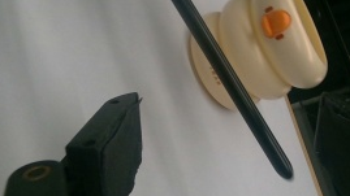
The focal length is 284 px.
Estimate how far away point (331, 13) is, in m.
1.139
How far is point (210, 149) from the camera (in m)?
0.239
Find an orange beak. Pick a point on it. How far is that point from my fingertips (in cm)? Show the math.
Where the fingertips would meet: pixel (226, 109), depth ≈ 11.2 cm
Orange beak: pixel (276, 21), depth ≈ 20.7 cm
Ahead = object depth - fingertip depth = 20.7 - 11.2 = 9.5 cm
Right of the fingertips ≈ 4.4 cm
Down from the fingertips ≈ -5.9 cm
Total distance = √(ahead² + right² + down²) = √(9.5² + 4.4² + (-5.9)²) = 12.0 cm
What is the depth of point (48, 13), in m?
0.154
